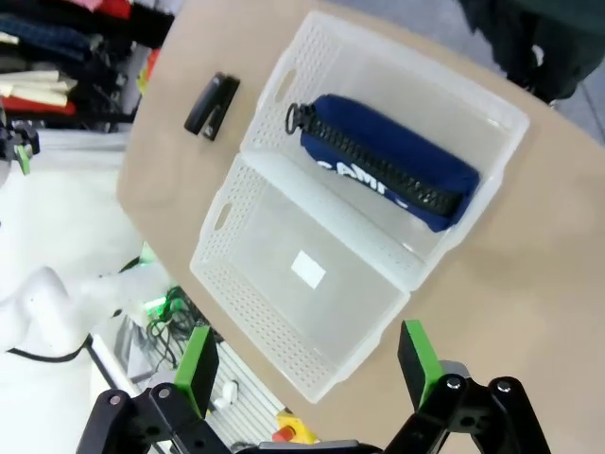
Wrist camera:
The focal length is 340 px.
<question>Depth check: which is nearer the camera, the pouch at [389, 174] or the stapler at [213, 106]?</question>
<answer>the pouch</answer>
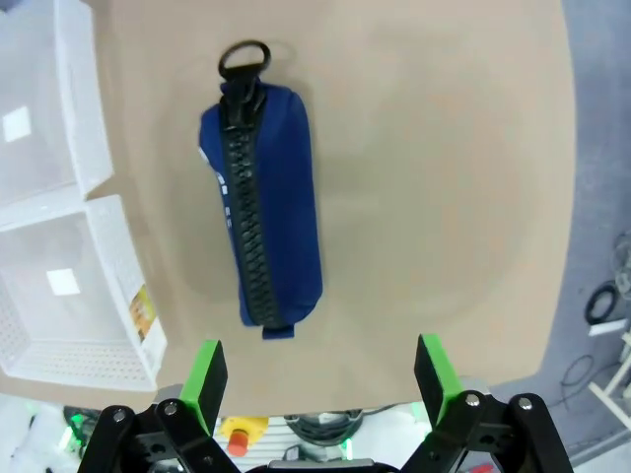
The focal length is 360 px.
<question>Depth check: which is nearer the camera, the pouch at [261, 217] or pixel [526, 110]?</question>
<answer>the pouch at [261, 217]</answer>
